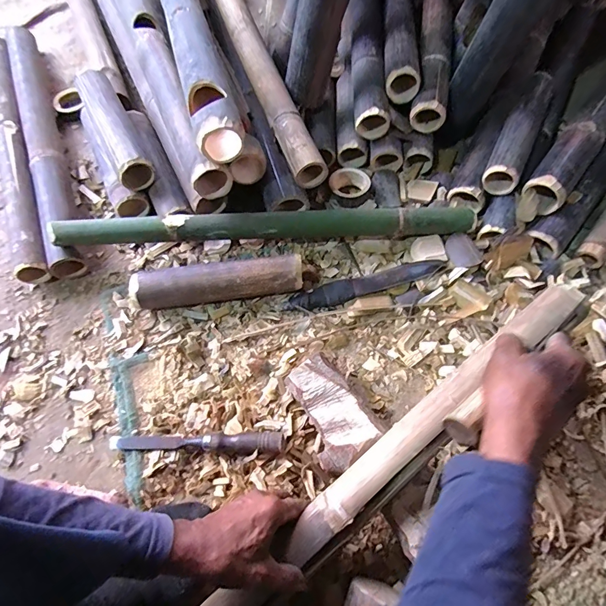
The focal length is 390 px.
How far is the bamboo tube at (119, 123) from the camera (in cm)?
67.1
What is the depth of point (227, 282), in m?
0.587
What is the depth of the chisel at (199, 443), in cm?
52.9
